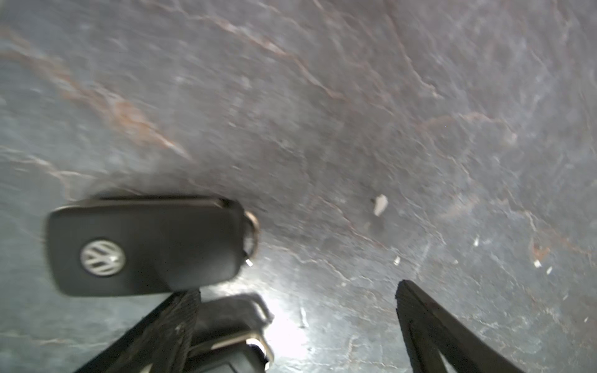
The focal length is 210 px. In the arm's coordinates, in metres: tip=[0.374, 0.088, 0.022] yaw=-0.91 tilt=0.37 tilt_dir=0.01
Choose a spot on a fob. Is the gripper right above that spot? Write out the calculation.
Fob: at (148, 245)
Where the gripper would land: (293, 282)
Offset right in the image ≈ -0.056 m
Offset up in the image ≈ 0.032 m
Image right, in the arm's axes = (cos(yaw), sin(yaw)) = (cos(-0.91), sin(-0.91)) = (0.614, -0.790)
Image up, in the arm's axes = (-sin(yaw), cos(yaw)) = (0.790, 0.614)
Move = offset right × image right + offset up × image up = -0.056 × (0.614, -0.790) + 0.032 × (0.790, 0.614) = (-0.009, 0.064) m
Target = tip + move = (0.374, 0.088) + (-0.009, 0.064) = (0.365, 0.152) m
Length of the move = √((-0.009)² + 0.064²) = 0.065 m
Lined up (within 0.02 m)? 0.065 ≥ 0.02, so no
